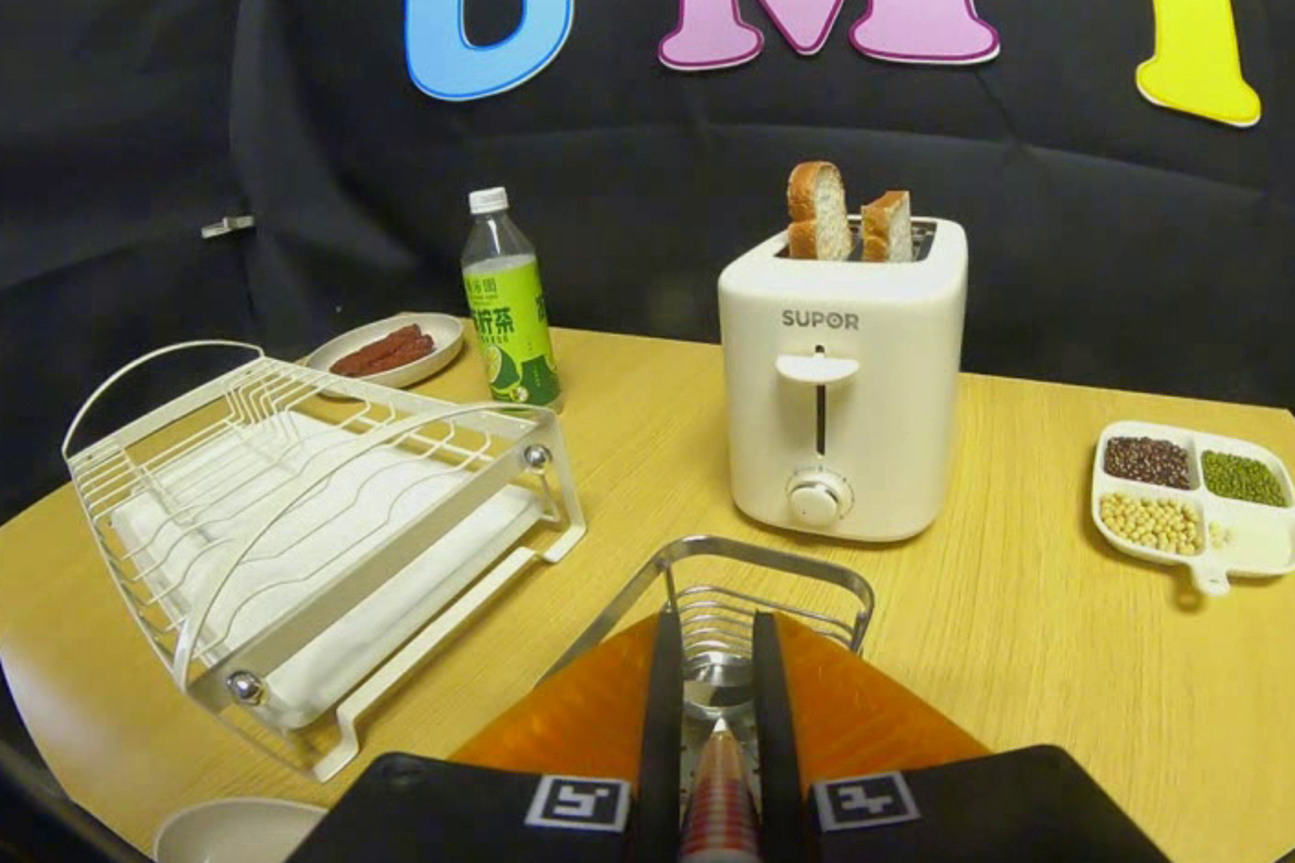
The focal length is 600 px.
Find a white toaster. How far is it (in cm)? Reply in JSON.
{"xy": [834, 327], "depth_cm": 26.0}
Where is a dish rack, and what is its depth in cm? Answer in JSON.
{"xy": [320, 507], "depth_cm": 35.3}
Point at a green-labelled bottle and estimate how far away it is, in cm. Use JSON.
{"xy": [500, 259], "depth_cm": 42.9}
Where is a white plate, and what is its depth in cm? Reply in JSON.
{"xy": [443, 351], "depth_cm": 60.5}
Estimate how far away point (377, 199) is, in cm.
79.7
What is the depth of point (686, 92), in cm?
57.4
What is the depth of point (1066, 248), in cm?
52.6
